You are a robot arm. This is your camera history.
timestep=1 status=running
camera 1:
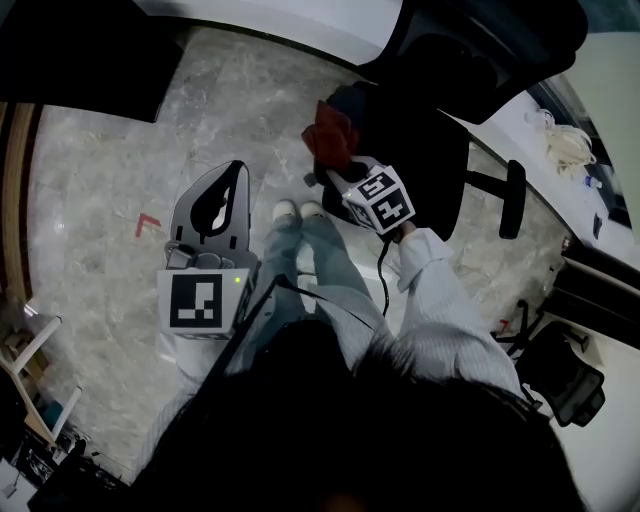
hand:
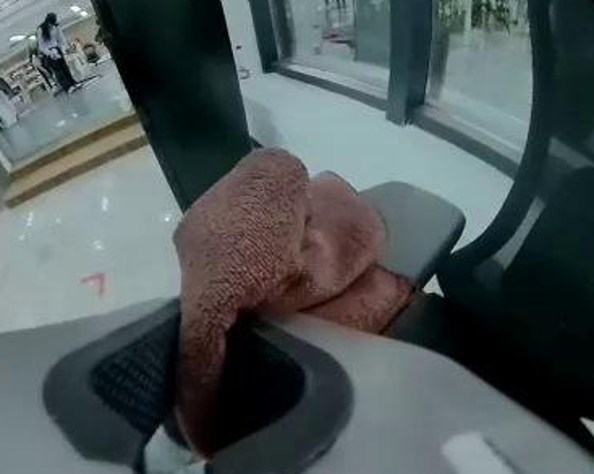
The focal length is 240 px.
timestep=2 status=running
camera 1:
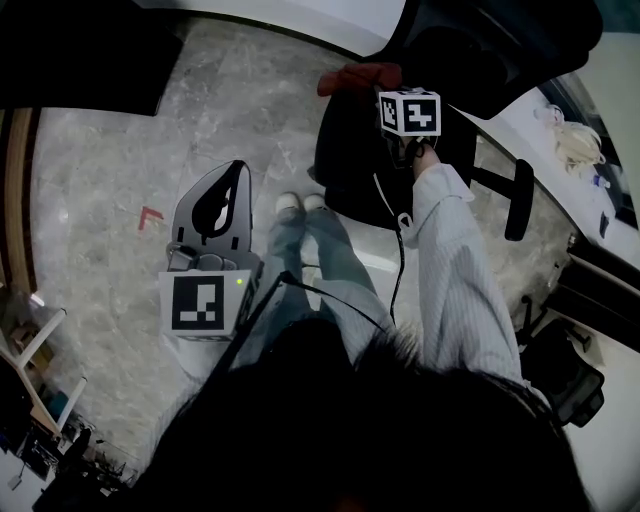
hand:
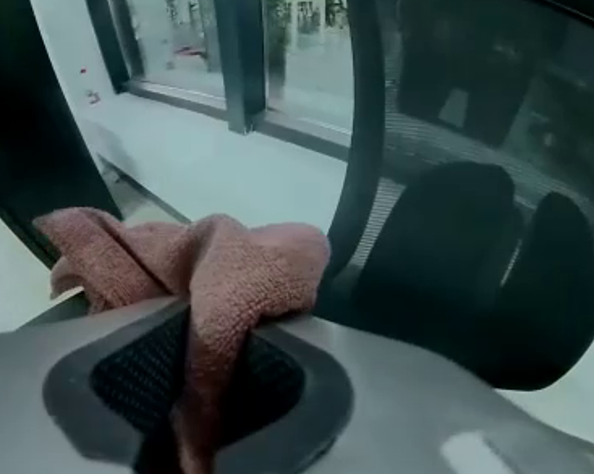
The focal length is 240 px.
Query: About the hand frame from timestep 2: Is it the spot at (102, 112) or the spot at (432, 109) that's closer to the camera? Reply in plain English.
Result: The spot at (102, 112) and the spot at (432, 109) differ in depth, and the closer of them is the spot at (432, 109).
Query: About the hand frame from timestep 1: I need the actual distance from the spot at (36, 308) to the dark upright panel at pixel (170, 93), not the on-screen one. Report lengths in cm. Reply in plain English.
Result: From the spot at (36, 308) to the dark upright panel at pixel (170, 93) it is 127.2 cm.
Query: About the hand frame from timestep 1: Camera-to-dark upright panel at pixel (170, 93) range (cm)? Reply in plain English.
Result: The dark upright panel at pixel (170, 93) lies at roughly 62.6 cm from the camera.
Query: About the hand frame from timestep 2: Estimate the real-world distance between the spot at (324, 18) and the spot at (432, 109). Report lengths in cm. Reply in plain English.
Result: The real-world distance between the spot at (324, 18) and the spot at (432, 109) is approximately 45.2 cm.
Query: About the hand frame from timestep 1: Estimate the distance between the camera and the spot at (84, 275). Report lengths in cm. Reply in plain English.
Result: The z-distance from the camera to the spot at (84, 275) is 93.5 cm.
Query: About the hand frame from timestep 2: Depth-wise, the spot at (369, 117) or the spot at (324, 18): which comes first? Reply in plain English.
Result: Of the spot at (369, 117) and the spot at (324, 18), nearest the camera position is the spot at (369, 117).
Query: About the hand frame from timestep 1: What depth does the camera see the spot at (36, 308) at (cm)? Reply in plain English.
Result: From the lens, the spot at (36, 308) is about 79.0 cm away.
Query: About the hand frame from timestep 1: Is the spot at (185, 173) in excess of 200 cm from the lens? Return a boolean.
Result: false
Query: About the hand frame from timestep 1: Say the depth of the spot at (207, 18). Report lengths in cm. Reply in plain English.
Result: The spot at (207, 18) lies at roughly 53.4 cm from the camera.
